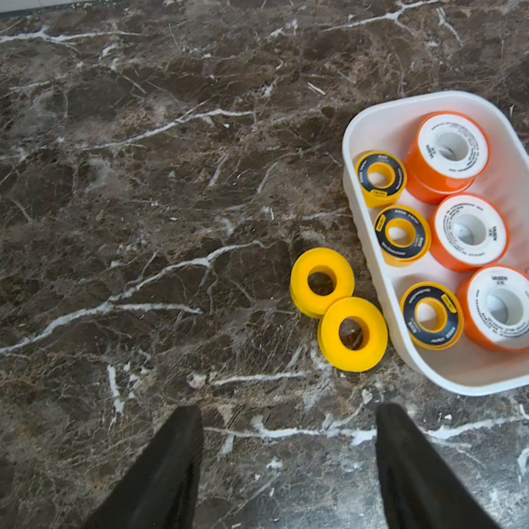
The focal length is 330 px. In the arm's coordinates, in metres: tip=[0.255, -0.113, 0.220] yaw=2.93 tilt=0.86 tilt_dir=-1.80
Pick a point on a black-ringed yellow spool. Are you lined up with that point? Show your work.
Black-ringed yellow spool: pixel (381, 173)
Where the gripper would land if lowered vertically: (282, 392)
Offset right in the picture ≈ 0.107 m
Offset up in the picture ≈ 0.204 m
Picture right, in the arm's axes = (cos(yaw), sin(yaw)) = (cos(2.93), sin(2.93)) = (-0.978, 0.210)
Picture up, in the arm's axes = (-sin(yaw), cos(yaw)) = (-0.210, -0.978)
Move = offset right × picture right + offset up × picture up = 0.107 × (-0.978, 0.210) + 0.204 × (-0.210, -0.978) = (-0.147, -0.177) m
Goal = tip + move = (0.255, -0.113) + (-0.147, -0.177) = (0.108, -0.290) m
Distance to move = √((-0.147)² + (-0.177)²) = 0.230 m
Lined up (within 0.02 m)? 0.230 ≥ 0.02, so no
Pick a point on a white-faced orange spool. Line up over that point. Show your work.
White-faced orange spool: pixel (470, 230)
Where the gripper would land if lowered vertically: (282, 392)
Offset right in the picture ≈ 0.187 m
Offset up in the picture ≈ 0.138 m
Picture right, in the arm's axes = (cos(yaw), sin(yaw)) = (cos(2.93), sin(2.93)) = (-0.978, 0.210)
Picture up, in the arm's axes = (-sin(yaw), cos(yaw)) = (-0.210, -0.978)
Move = offset right × picture right + offset up × picture up = 0.187 × (-0.978, 0.210) + 0.138 × (-0.210, -0.978) = (-0.212, -0.096) m
Goal = tip + move = (0.255, -0.113) + (-0.212, -0.096) = (0.043, -0.209) m
Distance to move = √((-0.212)² + (-0.096)²) = 0.233 m
Lined up already (within 0.02 m)? 0.233 ≥ 0.02, so no
